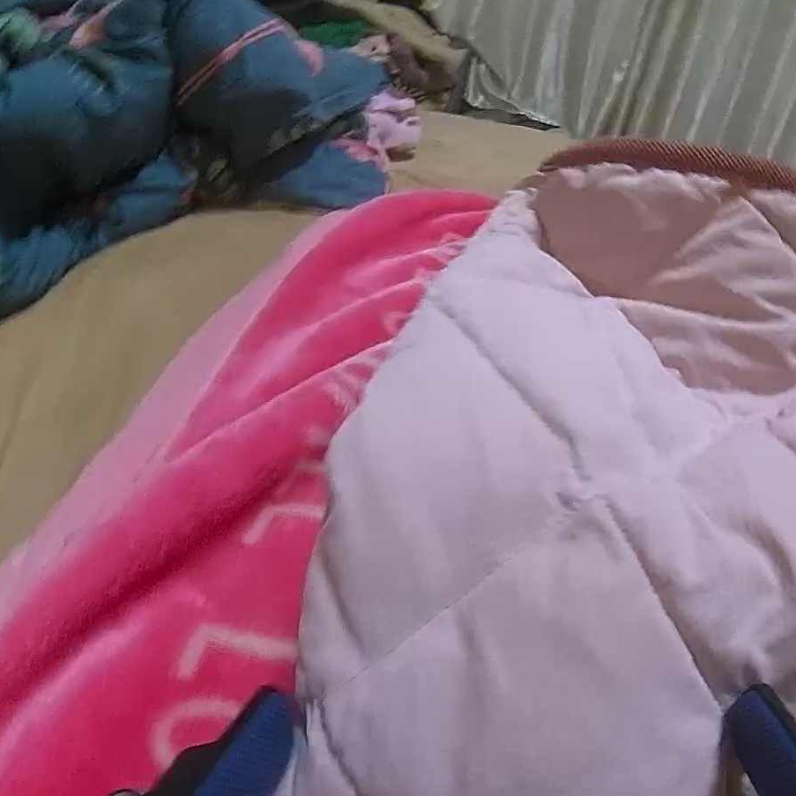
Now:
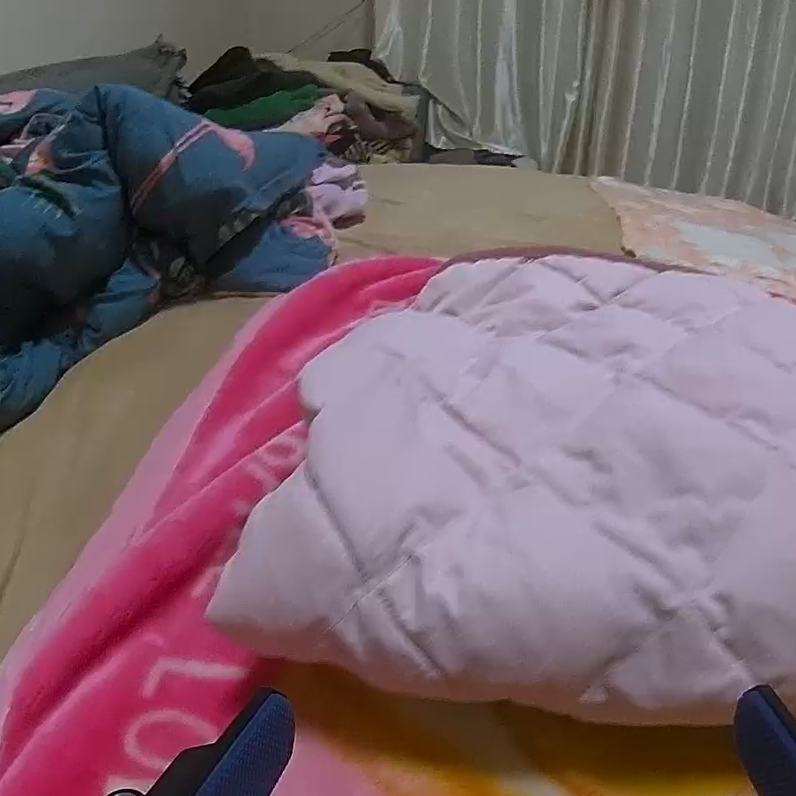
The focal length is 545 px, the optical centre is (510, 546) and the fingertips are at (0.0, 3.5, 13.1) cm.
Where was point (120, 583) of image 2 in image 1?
[148, 516]
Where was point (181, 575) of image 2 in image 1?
[232, 513]
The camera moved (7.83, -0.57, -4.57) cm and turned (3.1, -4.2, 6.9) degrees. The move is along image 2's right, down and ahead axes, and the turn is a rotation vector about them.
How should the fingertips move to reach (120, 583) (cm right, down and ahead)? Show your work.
In image 1: (148, 516)
Lens distortion: too large to triangulate
Depth by eye ≈ 23.0 cm
Right of the camera ≈ -20.3 cm
Down from the camera ≈ 2.0 cm
From the fingertips = (right, down, depth) - fingertips = (-20.3, 2.0, 23.0) - (0.0, 3.5, 13.1) = (-20.3, -1.5, 9.9) cm
If I closed now, would that point be between the fingertips? no
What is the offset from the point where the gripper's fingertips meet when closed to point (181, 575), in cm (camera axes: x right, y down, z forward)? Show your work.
In image 1: (232, 513)
Lens distortion: too large to triangulate
Depth by eye ≈ 25.1 cm
Right of the camera ≈ -17.5 cm
Down from the camera ≈ 1.6 cm
From the fingertips = (right, down, depth) - fingertips = (-17.5, 1.6, 25.1) - (0.0, 3.5, 13.1) = (-17.5, -1.9, 12.0) cm
If I closed now, would that point be between the fingertips? no
